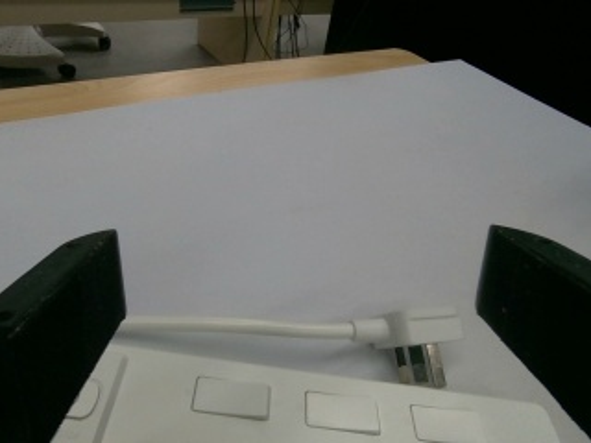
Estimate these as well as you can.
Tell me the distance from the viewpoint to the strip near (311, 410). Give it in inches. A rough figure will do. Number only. 6
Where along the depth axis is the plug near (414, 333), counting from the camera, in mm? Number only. 187
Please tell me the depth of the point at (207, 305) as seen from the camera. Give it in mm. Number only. 210
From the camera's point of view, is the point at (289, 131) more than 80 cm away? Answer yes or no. No.
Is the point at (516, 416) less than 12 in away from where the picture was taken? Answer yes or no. Yes.
